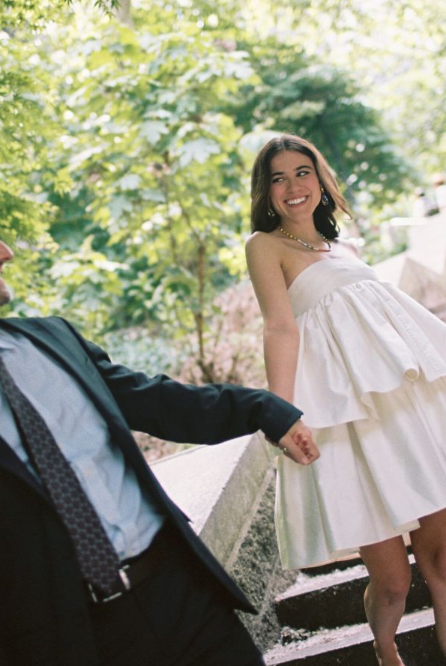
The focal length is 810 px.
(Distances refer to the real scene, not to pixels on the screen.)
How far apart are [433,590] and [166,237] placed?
4.43m

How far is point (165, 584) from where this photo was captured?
5.94 ft

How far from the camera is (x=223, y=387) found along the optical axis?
6.70 ft

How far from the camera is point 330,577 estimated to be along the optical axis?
12.7 ft

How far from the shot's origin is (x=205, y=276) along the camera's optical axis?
677 cm

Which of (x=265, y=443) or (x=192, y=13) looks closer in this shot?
(x=265, y=443)

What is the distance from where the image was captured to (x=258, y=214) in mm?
2976

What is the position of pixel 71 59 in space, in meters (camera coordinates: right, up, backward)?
(-1.32, 2.39, -6.89)

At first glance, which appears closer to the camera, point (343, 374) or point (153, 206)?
point (343, 374)

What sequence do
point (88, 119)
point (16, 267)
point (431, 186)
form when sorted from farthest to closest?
point (431, 186) > point (88, 119) > point (16, 267)

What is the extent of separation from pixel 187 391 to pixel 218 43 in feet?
27.6

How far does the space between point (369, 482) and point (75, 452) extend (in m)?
1.19

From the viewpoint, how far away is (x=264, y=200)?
297cm

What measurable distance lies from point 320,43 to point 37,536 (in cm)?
1324

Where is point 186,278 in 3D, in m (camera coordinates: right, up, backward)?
(-0.30, 0.45, -6.63)

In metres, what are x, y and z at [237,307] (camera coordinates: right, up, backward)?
(0.16, 0.29, -9.16)

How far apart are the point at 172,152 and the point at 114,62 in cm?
80

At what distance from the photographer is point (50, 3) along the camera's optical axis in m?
3.76

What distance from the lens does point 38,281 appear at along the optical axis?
4.96 m

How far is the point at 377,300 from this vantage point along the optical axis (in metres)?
2.76

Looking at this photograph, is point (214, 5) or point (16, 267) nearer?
point (16, 267)

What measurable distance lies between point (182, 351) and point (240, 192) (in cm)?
169

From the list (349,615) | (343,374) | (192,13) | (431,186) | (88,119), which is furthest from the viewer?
(431,186)
